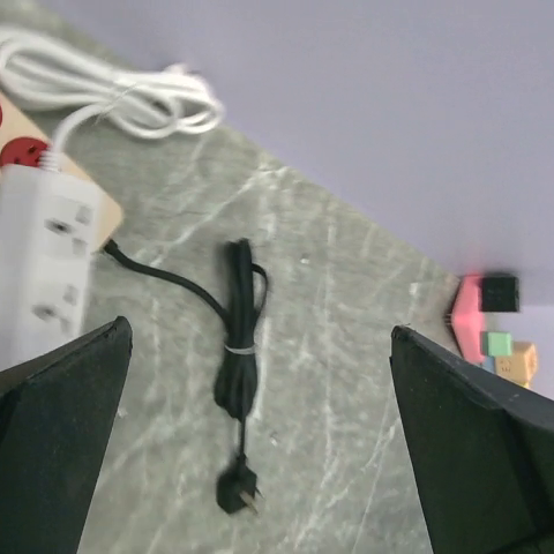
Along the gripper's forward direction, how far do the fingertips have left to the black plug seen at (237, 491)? Around 0.029 m forward.
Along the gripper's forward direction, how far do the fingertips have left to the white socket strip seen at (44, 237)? Around 0.116 m forward.
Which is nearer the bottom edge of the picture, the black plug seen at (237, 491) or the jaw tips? The black plug seen at (237, 491) is nearer the bottom of the picture than the jaw tips.
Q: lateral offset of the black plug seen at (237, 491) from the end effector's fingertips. It's 0.031 m to the left.
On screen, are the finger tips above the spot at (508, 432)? Yes.
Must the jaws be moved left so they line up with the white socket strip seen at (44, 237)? Yes.
